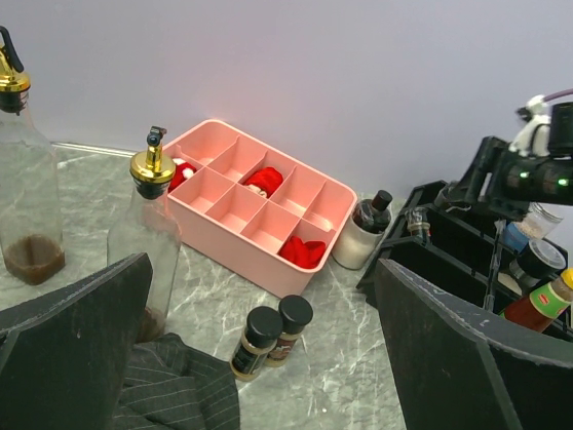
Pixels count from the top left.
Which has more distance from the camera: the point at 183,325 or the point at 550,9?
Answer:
point at 550,9
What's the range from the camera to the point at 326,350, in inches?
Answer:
21.6
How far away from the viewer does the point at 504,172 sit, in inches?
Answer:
21.8
